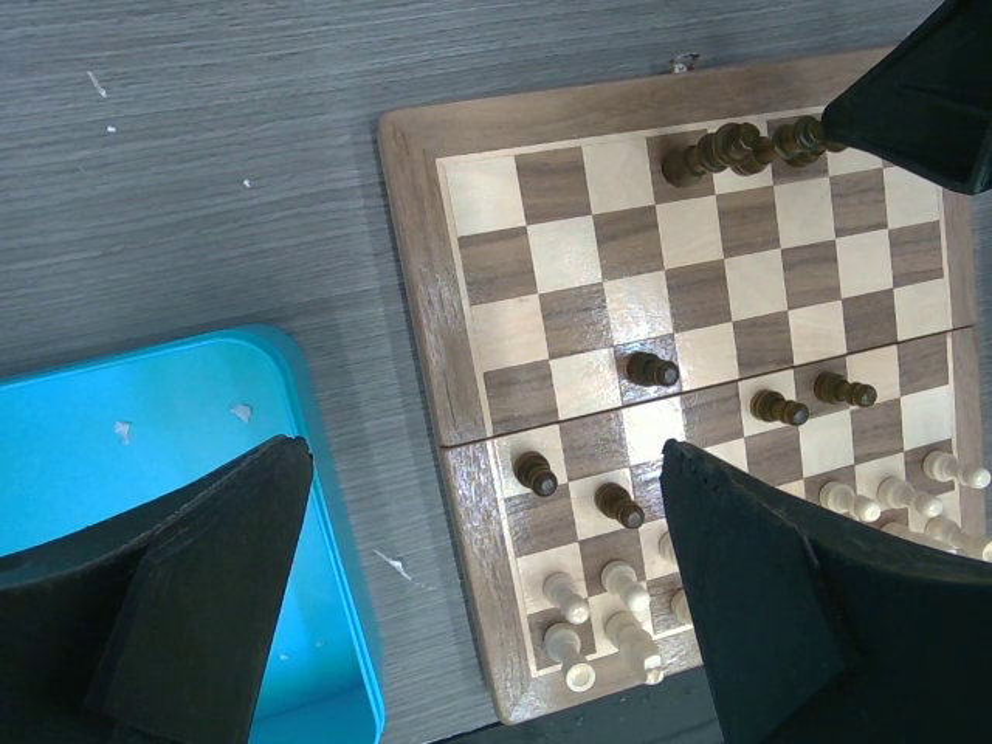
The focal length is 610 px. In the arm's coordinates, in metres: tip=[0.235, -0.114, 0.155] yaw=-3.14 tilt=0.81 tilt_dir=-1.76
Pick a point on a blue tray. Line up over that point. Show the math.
Blue tray: pixel (166, 399)
Where the gripper would land: (433, 394)
Offset right in the picture ~ -0.114 m
Offset up in the picture ~ -0.002 m
Picture right, in the arm's axes = (cos(yaw), sin(yaw)) = (cos(-3.14), sin(-3.14)) = (-1.000, -0.002)
Picture up, in the arm's axes = (-sin(yaw), cos(yaw)) = (0.002, -1.000)
Move = offset right * picture right + offset up * picture up = -0.114 * (-1.000, -0.002) + (-0.002) * (0.002, -1.000) = (0.114, 0.002) m
New position = tip + move = (0.235, -0.114) + (0.114, 0.002) = (0.349, -0.112) m
Length of the move = sqrt(0.114**2 + 0.002**2) = 0.114 m
Lined up already (within 0.02 m)? 0.114 >= 0.02, so no
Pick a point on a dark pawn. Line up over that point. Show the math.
Dark pawn: pixel (532, 468)
Where the gripper would land: (433, 394)
Offset right in the picture ~ 0.042 m
Offset up in the picture ~ -0.032 m
Picture right, in the arm's axes = (cos(yaw), sin(yaw)) = (cos(-3.14), sin(-3.14)) = (-1.000, -0.002)
Picture up, in the arm's axes = (-sin(yaw), cos(yaw)) = (0.002, -1.000)
Move = offset right * picture right + offset up * picture up = 0.042 * (-1.000, -0.002) + (-0.032) * (0.002, -1.000) = (-0.042, 0.032) m
New position = tip + move = (0.235, -0.114) + (-0.042, 0.032) = (0.193, -0.082) m
Length of the move = sqrt((-0.042)**2 + 0.032**2) = 0.053 m
Lined up already (within 0.02 m)? 0.053 >= 0.02, so no
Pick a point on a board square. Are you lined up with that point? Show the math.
Board square: pixel (552, 174)
Where the gripper would land: (433, 394)
Offset right in the picture ~ 0.051 m
Offset up in the picture ~ 0.095 m
Picture right, in the arm's axes = (cos(yaw), sin(yaw)) = (cos(-3.14), sin(-3.14)) = (-1.000, -0.002)
Picture up, in the arm's axes = (-sin(yaw), cos(yaw)) = (0.002, -1.000)
Move = offset right * picture right + offset up * picture up = 0.051 * (-1.000, -0.002) + 0.095 * (0.002, -1.000) = (-0.051, -0.095) m
New position = tip + move = (0.235, -0.114) + (-0.051, -0.095) = (0.184, -0.209) m
Length of the move = sqrt((-0.051)**2 + (-0.095)**2) = 0.108 m
Lined up (within 0.02 m)? 0.108 >= 0.02, so no
